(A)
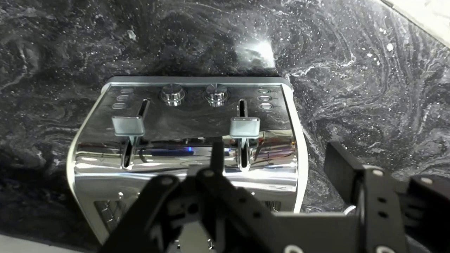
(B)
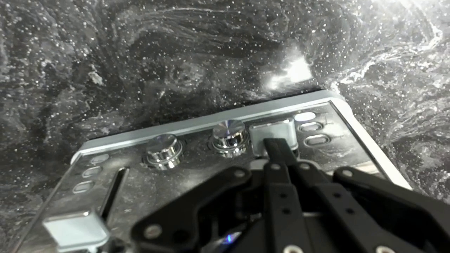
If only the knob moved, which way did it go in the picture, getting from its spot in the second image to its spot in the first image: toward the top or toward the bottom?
toward the top
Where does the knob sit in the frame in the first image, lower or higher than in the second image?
higher
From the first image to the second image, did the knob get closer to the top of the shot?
no
